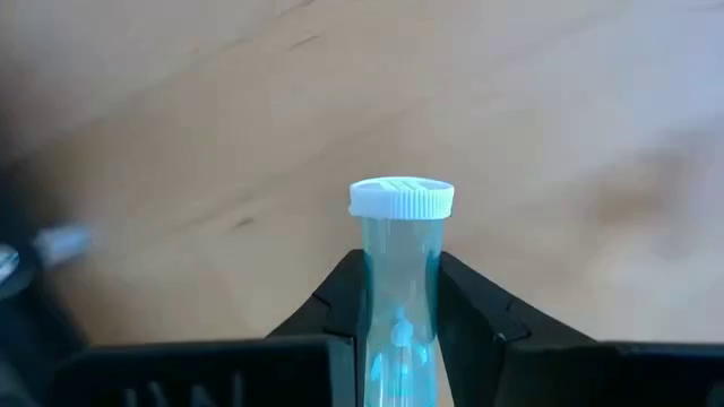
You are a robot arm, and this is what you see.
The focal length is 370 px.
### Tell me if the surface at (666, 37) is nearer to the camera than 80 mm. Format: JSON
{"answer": false}

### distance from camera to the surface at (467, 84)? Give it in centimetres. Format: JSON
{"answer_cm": 12.5}

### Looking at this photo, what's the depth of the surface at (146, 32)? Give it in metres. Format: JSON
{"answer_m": 0.121}

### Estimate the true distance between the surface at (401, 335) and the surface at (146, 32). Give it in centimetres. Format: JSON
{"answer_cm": 12.6}

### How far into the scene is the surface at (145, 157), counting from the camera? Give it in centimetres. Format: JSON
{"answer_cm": 12.8}

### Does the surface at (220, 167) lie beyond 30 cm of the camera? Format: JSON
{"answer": false}

